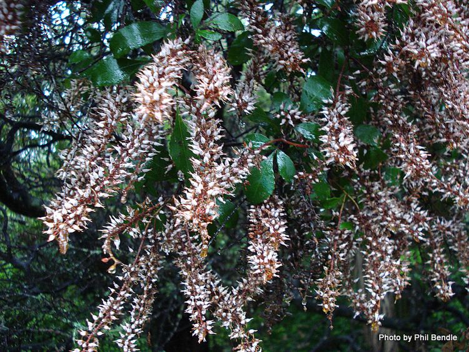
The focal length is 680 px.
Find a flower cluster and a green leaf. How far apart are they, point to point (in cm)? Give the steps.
Flower cluster: pixel (338, 134), depth ≈ 66.9 cm
Green leaf: pixel (181, 146), depth ≈ 63.8 cm
Difference across the image ≈ 15.4 cm
Depth difference = 66.9 − 63.8 = 3.1 cm
Distance = √(difference across the image² + depth difference²) = √(15.4² + 3.1²) = 15.7 cm
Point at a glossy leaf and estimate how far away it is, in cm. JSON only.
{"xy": [112, 70], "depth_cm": 66.3}
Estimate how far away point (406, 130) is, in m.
0.749
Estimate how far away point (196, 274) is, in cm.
68.4
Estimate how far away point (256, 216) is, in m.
0.699
